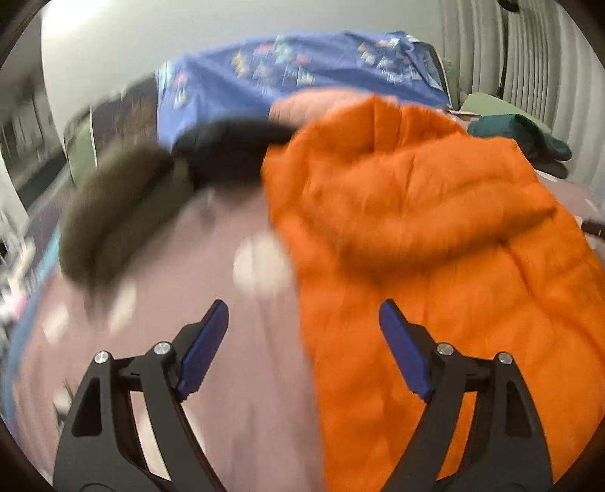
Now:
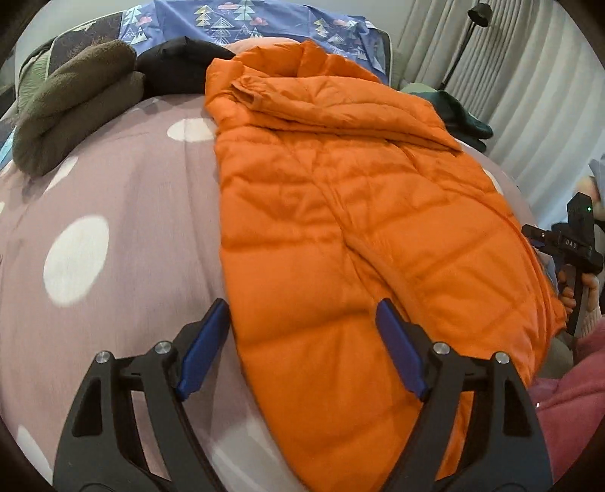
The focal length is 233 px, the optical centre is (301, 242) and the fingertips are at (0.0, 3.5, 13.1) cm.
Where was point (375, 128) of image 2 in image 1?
[483, 237]
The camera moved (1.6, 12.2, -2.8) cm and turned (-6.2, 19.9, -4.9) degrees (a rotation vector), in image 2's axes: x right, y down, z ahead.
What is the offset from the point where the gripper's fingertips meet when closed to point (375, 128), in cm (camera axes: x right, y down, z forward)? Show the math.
Match in image 1: (483, 237)
Lens distortion: too large to triangulate
Depth ≈ 26.1 cm
Right of the camera ≈ 9.4 cm
Down from the camera ≈ -14.4 cm
From the fingertips = (right, down, depth) - fingertips = (9.4, -14.4, 26.1) - (0.0, 3.5, 13.1) = (9.4, -17.9, 13.0) cm
If I closed now, would that point be between the fingertips? no
